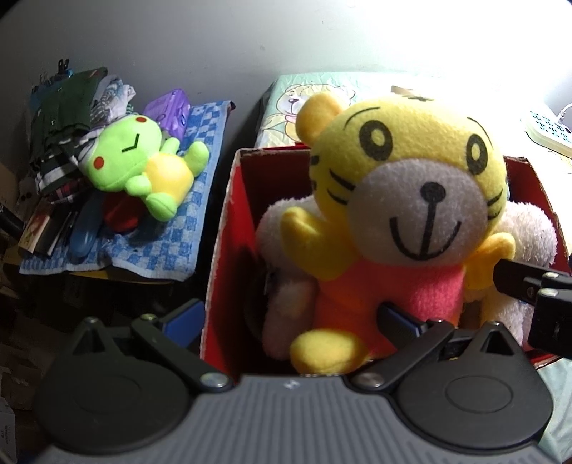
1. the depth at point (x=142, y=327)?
8.1 centimetres.
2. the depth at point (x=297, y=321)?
15.7 centimetres.
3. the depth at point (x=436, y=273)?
12.3 centimetres.
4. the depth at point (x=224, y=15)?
40.5 centimetres.
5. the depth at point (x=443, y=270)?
12.4 centimetres.
